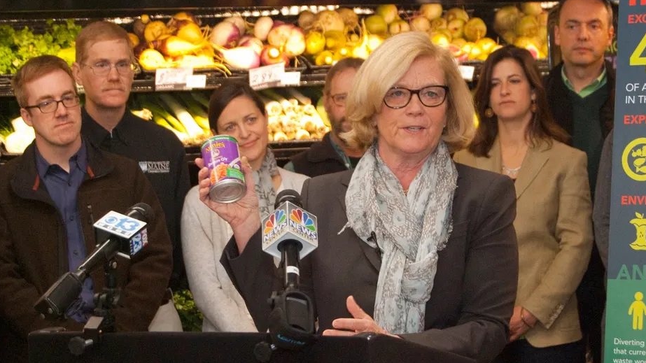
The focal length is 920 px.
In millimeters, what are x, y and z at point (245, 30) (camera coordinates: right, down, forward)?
(-432, -841, 5133)

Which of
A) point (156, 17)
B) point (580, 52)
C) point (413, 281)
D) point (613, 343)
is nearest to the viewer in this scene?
point (413, 281)

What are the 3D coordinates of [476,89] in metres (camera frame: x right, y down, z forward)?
(0.69, -0.41, 4.11)

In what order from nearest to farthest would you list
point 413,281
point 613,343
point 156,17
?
point 413,281 → point 613,343 → point 156,17

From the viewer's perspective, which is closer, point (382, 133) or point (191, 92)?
point (382, 133)

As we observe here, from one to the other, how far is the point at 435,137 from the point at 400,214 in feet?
0.72

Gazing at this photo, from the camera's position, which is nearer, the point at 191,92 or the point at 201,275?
the point at 201,275

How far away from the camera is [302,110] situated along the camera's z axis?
16.5ft

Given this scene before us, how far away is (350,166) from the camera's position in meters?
4.32

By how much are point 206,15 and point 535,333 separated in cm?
255

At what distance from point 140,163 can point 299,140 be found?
1083 millimetres

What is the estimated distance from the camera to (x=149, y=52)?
479 cm

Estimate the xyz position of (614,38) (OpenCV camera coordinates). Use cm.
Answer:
(140, -69, 445)

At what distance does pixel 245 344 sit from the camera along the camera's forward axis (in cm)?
168

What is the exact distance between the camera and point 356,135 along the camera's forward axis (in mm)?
2490

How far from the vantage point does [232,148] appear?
2218 mm

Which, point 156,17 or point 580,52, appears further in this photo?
point 156,17

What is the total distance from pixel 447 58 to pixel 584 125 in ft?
6.62

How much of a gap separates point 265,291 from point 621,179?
5.14ft

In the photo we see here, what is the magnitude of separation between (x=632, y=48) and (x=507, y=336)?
4.40ft

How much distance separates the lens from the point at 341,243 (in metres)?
2.38

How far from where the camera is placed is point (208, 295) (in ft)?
11.9

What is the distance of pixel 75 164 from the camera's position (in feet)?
11.6
